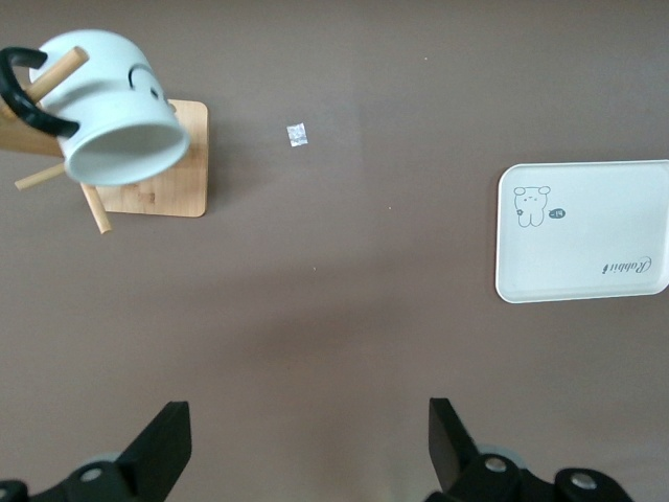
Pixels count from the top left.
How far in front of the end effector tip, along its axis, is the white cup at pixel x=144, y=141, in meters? Approximately 0.179 m
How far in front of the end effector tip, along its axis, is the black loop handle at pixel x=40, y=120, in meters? Approximately 0.099 m
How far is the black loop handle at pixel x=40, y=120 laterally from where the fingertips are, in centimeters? Left 17.6 cm
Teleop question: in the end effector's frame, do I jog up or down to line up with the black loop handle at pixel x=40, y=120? Up
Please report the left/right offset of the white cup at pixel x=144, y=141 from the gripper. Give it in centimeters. Left 14.9 cm
